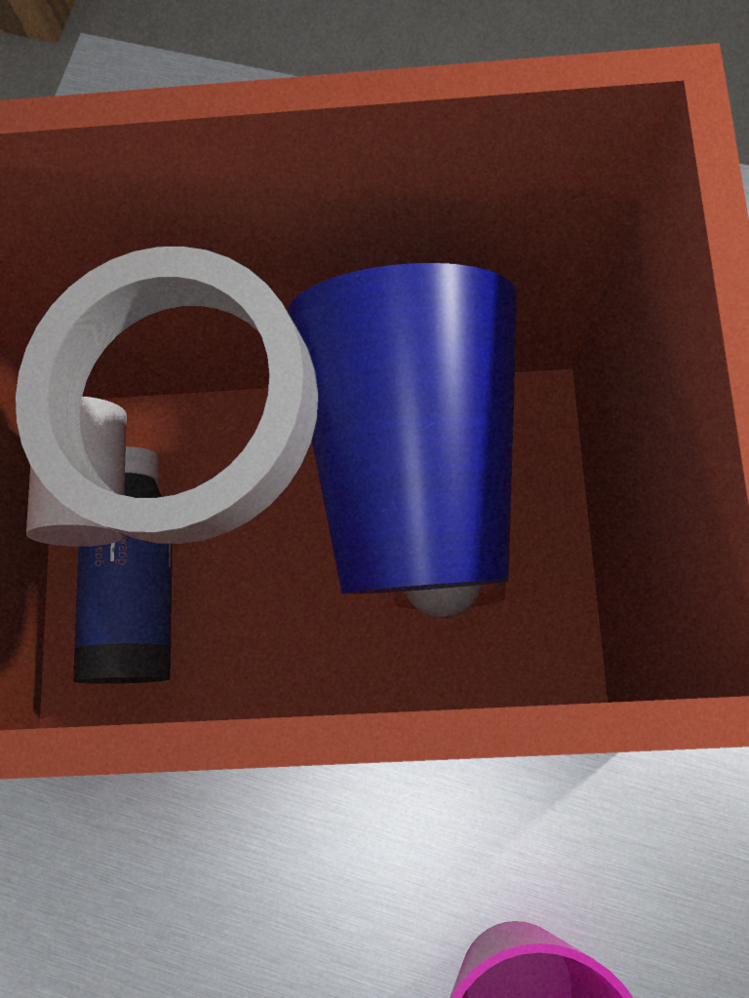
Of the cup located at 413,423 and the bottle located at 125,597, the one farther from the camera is the bottle.
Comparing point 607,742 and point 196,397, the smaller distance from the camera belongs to point 607,742.
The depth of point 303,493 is 46.7 centimetres.
